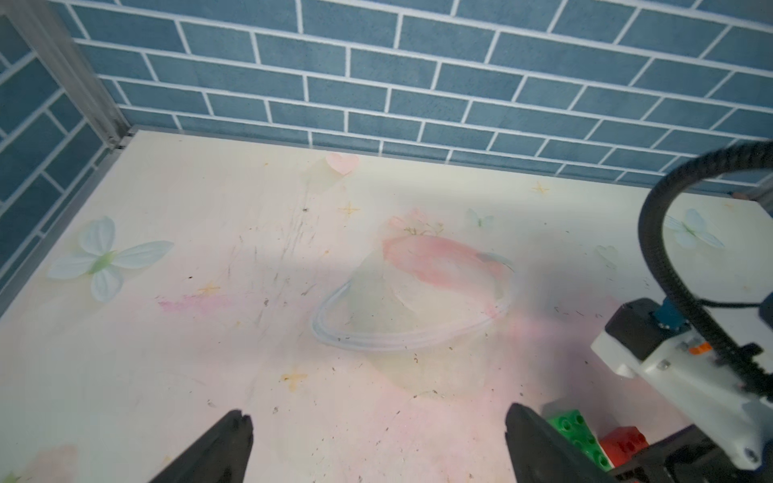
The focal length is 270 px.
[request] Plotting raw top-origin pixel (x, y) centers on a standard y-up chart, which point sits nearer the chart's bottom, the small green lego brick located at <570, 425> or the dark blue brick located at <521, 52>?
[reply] the dark blue brick
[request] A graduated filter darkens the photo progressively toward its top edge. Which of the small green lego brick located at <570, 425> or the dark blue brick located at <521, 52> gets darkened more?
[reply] the dark blue brick
